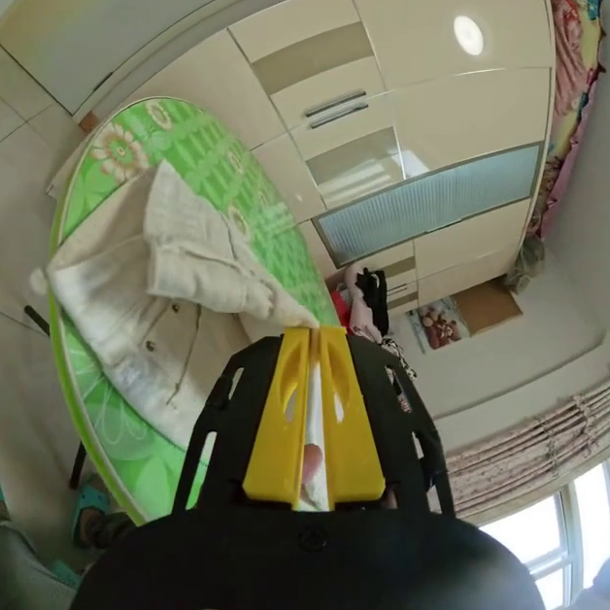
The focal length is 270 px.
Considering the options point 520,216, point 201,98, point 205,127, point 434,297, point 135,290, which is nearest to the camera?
point 135,290

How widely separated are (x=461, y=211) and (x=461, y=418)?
1.846m

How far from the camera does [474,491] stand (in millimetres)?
1732

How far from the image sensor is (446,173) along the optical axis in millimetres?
1376

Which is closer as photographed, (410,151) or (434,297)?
(410,151)

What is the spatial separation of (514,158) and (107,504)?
2.695 metres

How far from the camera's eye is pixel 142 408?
193 mm

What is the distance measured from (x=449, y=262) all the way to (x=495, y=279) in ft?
3.620

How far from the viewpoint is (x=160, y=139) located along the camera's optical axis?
36.0 cm

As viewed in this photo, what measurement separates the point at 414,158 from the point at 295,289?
1072mm

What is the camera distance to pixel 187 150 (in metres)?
0.437

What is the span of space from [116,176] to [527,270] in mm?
2934

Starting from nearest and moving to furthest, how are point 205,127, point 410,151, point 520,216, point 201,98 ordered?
point 205,127
point 201,98
point 410,151
point 520,216

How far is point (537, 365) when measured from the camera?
214.2cm

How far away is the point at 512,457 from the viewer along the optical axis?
5.518 feet

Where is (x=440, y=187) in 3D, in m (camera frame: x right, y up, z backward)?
(0.812, 0.717, -1.463)

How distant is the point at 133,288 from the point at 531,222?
109.55 inches

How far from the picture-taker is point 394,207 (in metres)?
1.543

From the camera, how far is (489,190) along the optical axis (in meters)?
1.511

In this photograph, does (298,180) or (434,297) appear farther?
(434,297)

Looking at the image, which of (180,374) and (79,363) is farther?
(180,374)

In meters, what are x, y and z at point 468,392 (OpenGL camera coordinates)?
(1.632, -0.839, -2.339)

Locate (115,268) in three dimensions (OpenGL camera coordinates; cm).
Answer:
(-16.6, 3.5, -20.6)
